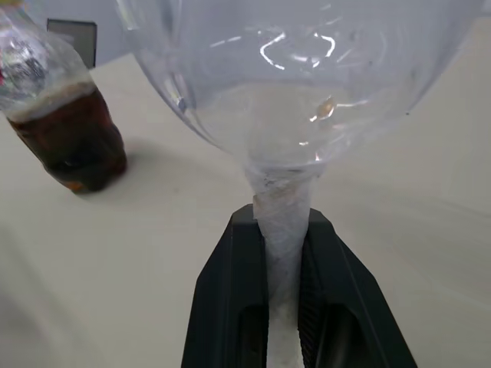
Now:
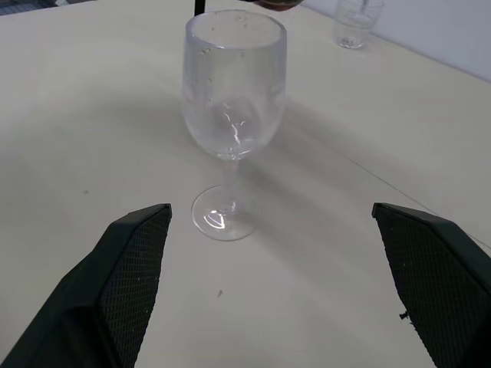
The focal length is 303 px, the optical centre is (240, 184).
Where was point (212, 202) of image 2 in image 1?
out of view
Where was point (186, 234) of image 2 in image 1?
out of view
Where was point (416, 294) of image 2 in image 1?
on the gripper
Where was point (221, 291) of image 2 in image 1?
out of view
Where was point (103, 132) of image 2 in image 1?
[47, 279]
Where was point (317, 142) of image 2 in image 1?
[467, 209]
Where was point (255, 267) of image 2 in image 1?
out of view
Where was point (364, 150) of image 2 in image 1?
out of view
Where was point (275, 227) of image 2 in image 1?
out of view
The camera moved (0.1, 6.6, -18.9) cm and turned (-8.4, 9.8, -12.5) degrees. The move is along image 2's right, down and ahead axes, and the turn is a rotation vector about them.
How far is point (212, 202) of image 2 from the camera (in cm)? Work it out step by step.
Same point in image 1: out of view, so can't triangulate
Estimated depth ≈ 30.7 cm
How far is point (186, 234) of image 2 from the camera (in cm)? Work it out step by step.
Same point in image 1: out of view, so can't triangulate
Estimated depth ≈ 28.0 cm
